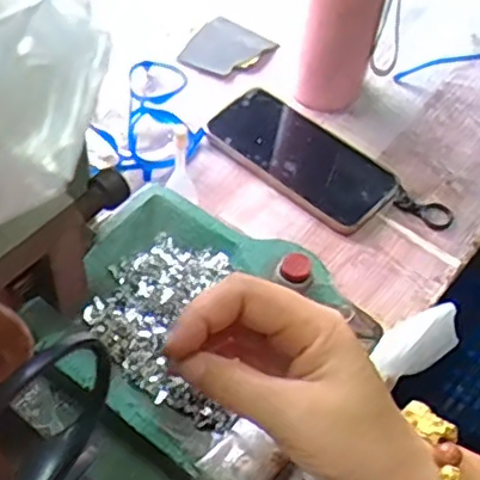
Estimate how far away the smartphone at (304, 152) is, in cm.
59.0
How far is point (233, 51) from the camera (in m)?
0.656
